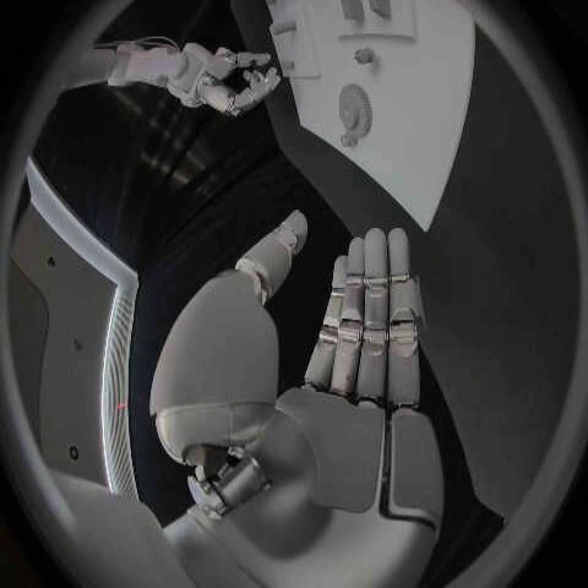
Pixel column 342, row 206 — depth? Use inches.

Approx. 17.6in.

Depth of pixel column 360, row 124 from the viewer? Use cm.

Approx. 17.6cm.

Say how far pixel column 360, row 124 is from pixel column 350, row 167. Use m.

Approx. 0.119m.

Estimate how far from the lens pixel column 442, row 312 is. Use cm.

Approx. 20.8cm.

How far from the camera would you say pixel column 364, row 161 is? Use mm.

Approx. 235mm.

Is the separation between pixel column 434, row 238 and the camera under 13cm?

No.

